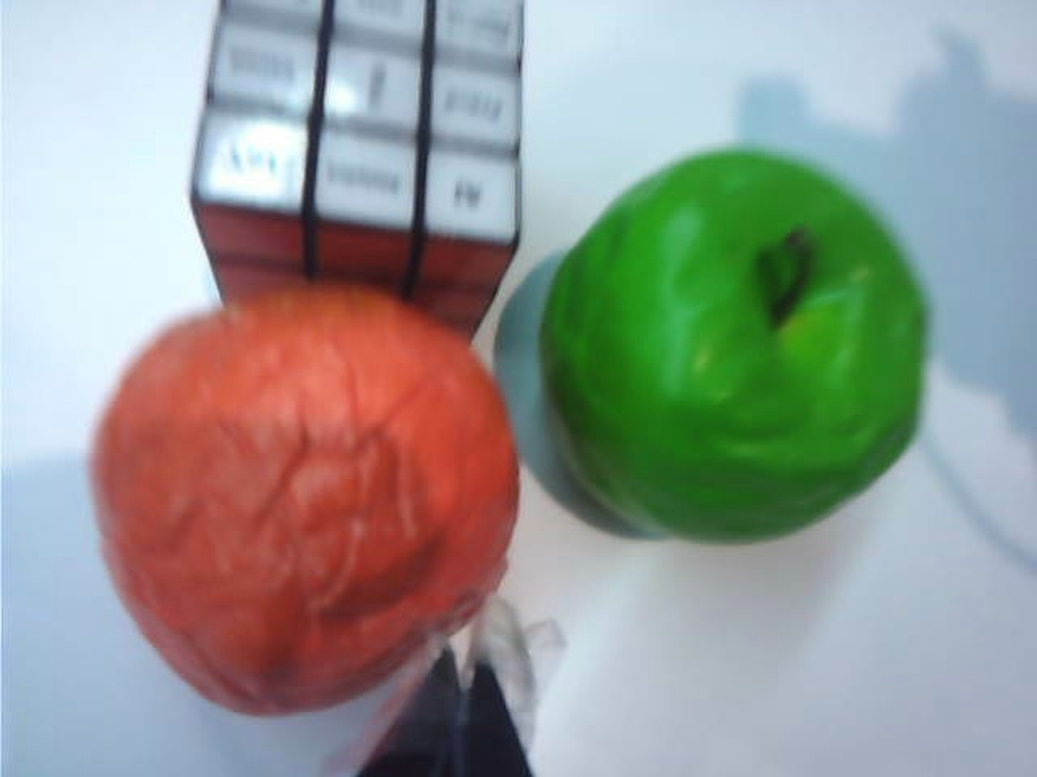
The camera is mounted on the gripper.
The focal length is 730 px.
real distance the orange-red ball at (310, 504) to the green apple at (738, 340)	7.6 cm
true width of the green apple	7.5 cm
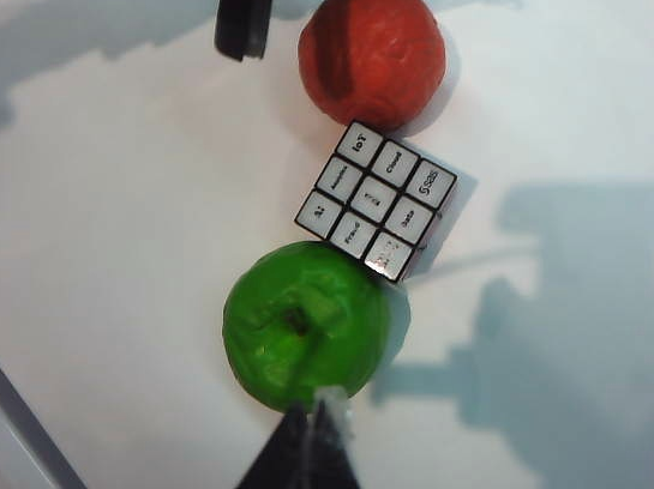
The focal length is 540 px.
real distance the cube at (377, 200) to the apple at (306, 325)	6.5 cm
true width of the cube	5.8 cm
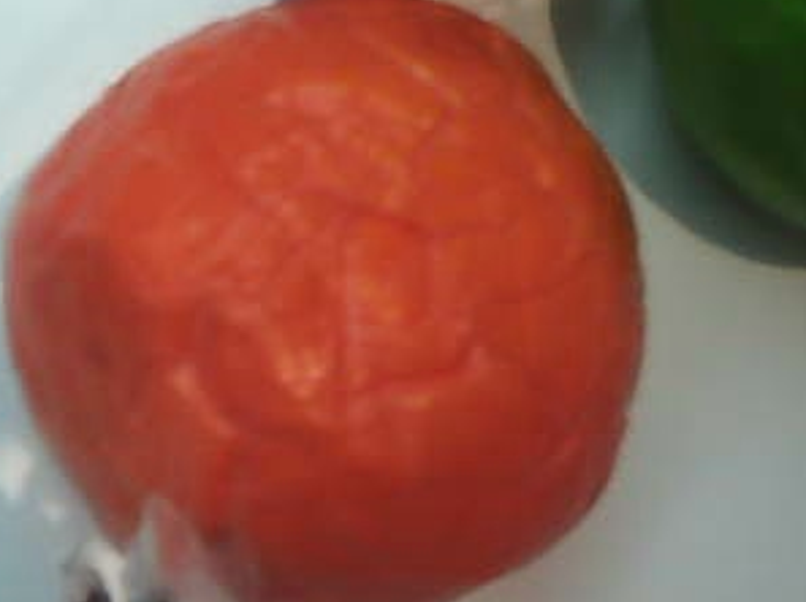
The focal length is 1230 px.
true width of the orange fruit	6.7 cm
